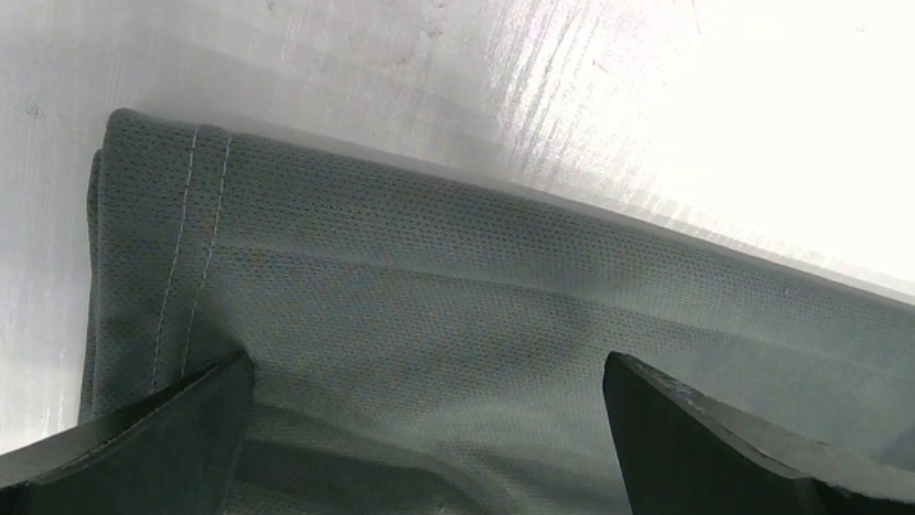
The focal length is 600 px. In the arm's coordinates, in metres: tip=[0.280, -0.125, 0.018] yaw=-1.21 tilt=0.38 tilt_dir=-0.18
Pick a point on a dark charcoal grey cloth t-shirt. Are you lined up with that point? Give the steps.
Dark charcoal grey cloth t-shirt: pixel (430, 502)
Spot straight below the gripper: (414, 365)
Offset right in the image ≈ 0.003 m
Offset up in the image ≈ -0.045 m
Image right, in the arm's axes = (cos(yaw), sin(yaw)) = (cos(-1.21), sin(-1.21)) = (0.353, -0.936)
Image up, in the arm's axes = (-sin(yaw), cos(yaw)) = (0.936, 0.353)
Move = offset right · image right + offset up · image up = 0.003 · (0.353, -0.936) + (-0.045) · (0.936, 0.353) = (-0.041, -0.019) m
Target = tip + move = (0.280, -0.125) + (-0.041, -0.019) = (0.239, -0.144) m
Length of the move = √((-0.041)² + (-0.019)²) = 0.045 m
Lined up (within 0.02 m)? 0.045 ≥ 0.02, so no
